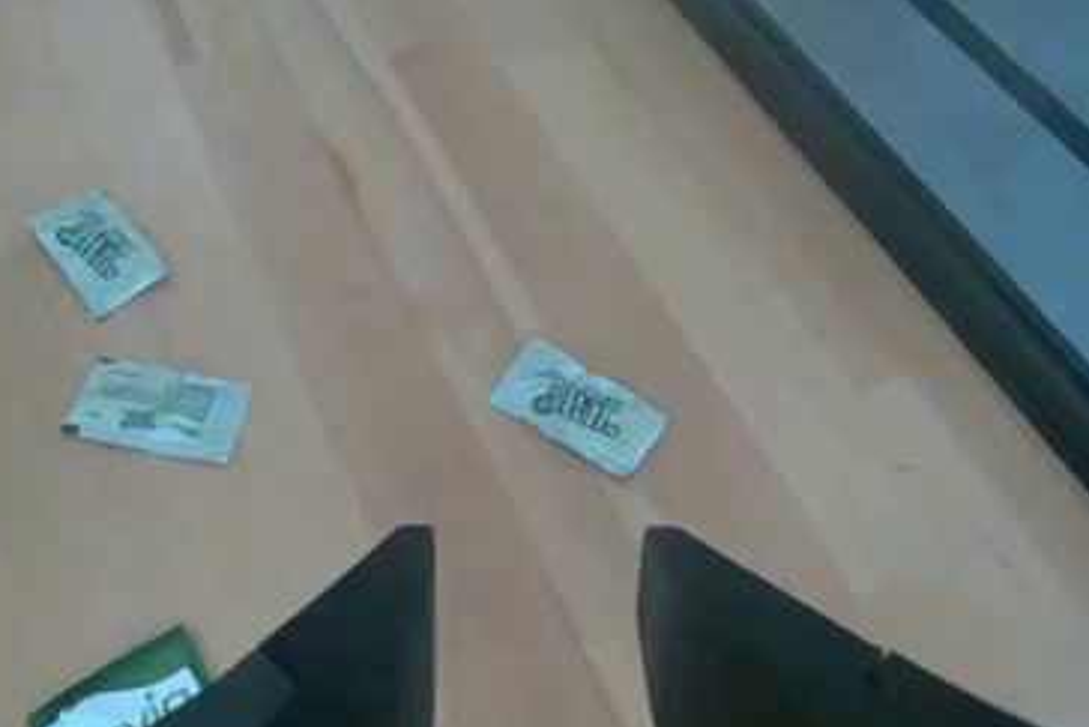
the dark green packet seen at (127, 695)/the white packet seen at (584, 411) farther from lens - The white packet
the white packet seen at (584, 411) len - 58 mm
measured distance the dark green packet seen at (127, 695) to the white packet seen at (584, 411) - 183 mm
